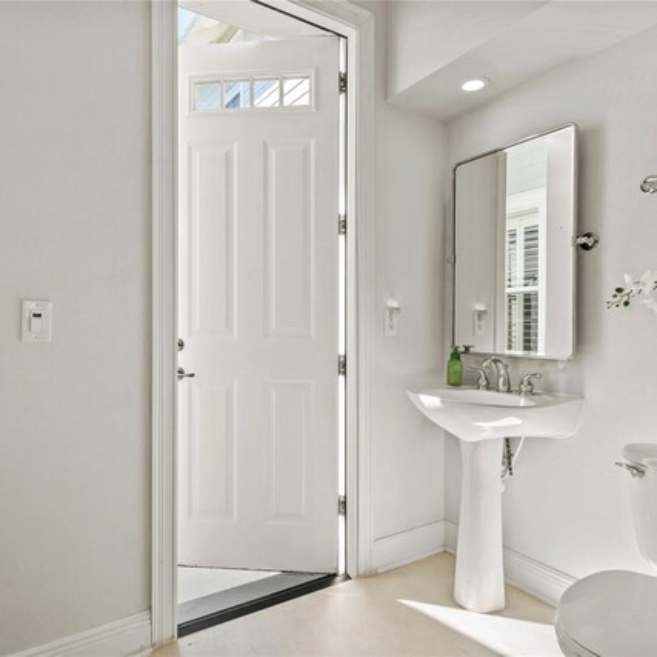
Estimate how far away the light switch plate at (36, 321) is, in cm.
150.7
